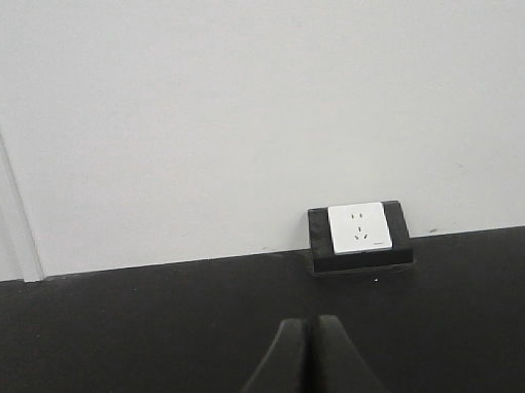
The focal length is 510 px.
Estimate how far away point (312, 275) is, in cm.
73.5
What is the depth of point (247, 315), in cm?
64.6
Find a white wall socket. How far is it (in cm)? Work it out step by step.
Pixel: (357, 225)
Edges: (330, 230), (387, 225)
Apparent span = √((387 - 330)² + (230 - 225)²) = 57 px
Physical span ≈ 8.5 cm
Depth = focal length · physical span / apparent span = 510 · 8.5 / 57 = 76.1 cm
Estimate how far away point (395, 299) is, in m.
0.651
